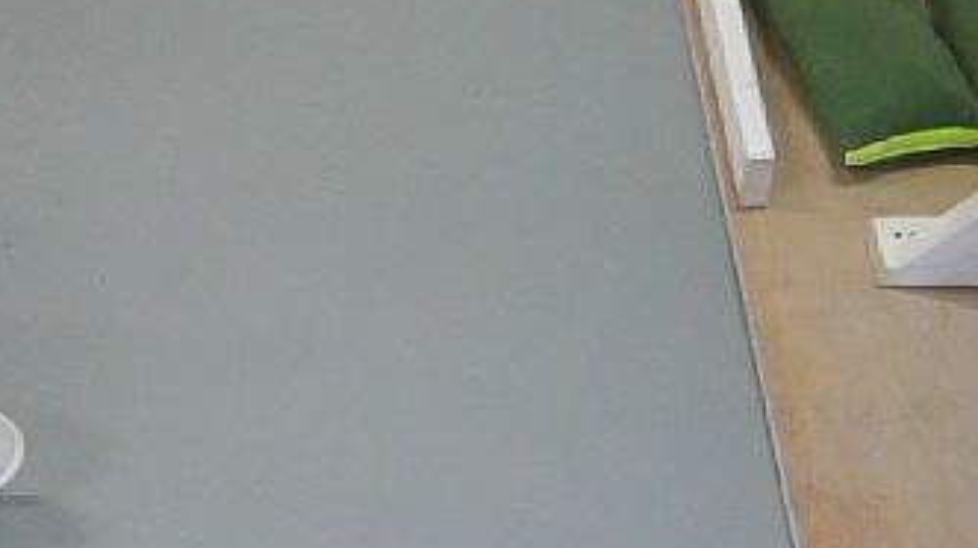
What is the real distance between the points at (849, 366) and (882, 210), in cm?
23.5
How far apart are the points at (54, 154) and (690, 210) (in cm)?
79.0
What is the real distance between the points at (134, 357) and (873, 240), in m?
0.85
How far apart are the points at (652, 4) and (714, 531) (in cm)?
80.6
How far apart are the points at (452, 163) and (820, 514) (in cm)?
62.5
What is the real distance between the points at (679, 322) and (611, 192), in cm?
21.1
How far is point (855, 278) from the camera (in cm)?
165.3
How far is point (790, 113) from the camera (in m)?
1.82
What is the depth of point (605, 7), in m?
1.96
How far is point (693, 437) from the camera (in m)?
1.54
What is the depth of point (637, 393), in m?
1.57
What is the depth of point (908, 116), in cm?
172.6
